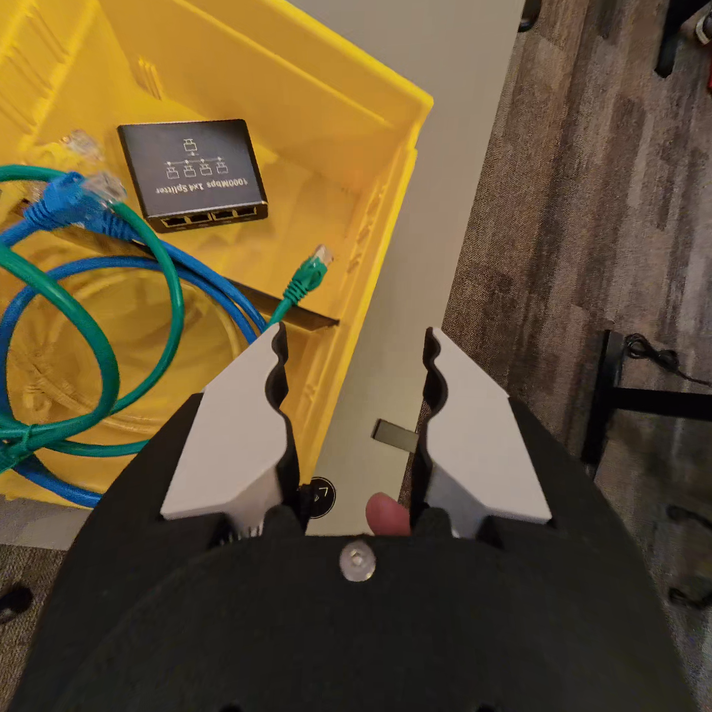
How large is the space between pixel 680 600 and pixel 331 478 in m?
2.08

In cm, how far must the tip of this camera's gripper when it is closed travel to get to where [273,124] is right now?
18.5

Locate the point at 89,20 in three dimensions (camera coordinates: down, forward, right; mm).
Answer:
(-197, 176, -157)

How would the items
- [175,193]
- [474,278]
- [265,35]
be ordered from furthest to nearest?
[474,278] → [175,193] → [265,35]

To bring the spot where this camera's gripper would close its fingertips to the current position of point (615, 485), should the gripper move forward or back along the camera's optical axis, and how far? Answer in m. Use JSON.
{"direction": "forward", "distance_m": 1.134}

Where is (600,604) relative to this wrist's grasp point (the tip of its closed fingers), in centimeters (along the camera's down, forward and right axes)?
(5.5, -10.4, 3.9)

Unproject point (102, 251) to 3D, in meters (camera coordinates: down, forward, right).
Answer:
(-0.069, 0.199, -0.169)

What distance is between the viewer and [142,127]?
7.89 inches

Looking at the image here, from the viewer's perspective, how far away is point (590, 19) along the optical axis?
127.9 centimetres

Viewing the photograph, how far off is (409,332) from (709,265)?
2102 millimetres

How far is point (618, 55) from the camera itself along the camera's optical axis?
1.32m

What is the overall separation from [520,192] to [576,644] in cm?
144.6

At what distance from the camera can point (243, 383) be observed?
0.309ft

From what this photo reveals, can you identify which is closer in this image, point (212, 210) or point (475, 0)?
point (212, 210)

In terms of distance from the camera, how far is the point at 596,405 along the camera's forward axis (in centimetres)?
122.9

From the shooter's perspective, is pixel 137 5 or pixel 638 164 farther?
pixel 638 164

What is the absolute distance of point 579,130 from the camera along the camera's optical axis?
1250mm

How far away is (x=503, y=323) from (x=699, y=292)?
115.5 cm

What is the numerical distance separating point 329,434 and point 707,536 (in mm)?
2230

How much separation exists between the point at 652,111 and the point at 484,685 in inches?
87.64

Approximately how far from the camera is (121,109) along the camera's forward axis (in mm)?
217

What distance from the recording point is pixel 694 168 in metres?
1.44

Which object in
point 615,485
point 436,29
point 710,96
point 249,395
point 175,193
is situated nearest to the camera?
point 249,395

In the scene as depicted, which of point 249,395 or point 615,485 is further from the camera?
point 615,485

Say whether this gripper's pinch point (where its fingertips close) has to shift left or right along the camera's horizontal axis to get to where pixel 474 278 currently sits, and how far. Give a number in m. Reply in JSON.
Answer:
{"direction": "right", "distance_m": 0.437}

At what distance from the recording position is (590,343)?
1.25 metres

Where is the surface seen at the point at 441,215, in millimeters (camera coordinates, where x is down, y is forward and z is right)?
(-138, 294, 84)
